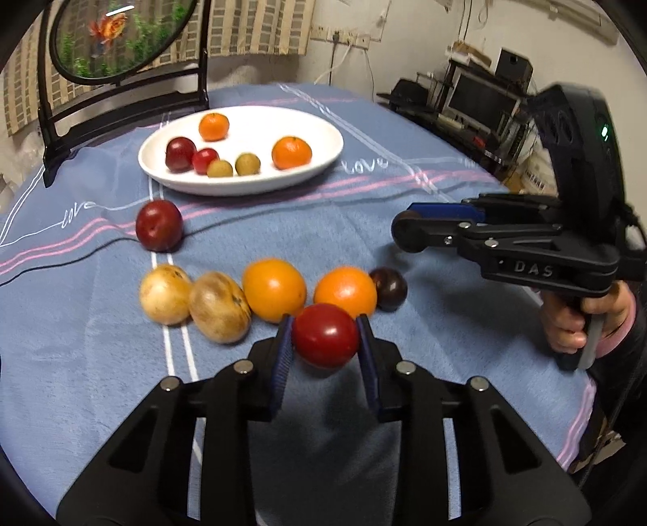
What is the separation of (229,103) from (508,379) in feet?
1.993

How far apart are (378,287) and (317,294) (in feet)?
0.133

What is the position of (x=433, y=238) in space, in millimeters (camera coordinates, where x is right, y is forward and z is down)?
(66, 138, -11)

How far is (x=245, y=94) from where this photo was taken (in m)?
0.475

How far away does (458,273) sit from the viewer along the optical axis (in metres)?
0.205

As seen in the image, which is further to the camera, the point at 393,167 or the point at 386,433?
the point at 393,167

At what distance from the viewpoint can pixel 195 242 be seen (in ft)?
0.610

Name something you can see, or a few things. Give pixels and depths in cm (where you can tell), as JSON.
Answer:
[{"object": "white plate", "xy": [319, 161]}, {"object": "red plum", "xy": [324, 341], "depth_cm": 9.9}]

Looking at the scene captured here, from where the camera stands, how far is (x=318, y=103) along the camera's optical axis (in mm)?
454

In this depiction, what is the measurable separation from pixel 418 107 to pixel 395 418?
52.40 inches

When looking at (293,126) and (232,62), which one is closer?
(293,126)

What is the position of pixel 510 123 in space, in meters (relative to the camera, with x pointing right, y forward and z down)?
(0.981, 0.886, -0.702)

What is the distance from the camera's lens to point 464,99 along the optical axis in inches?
43.91

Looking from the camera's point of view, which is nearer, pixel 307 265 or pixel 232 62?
pixel 307 265

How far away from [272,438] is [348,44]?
144.3 centimetres

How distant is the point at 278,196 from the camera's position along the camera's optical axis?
0.237 metres

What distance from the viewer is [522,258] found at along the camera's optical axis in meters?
0.083

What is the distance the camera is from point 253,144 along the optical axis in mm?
303
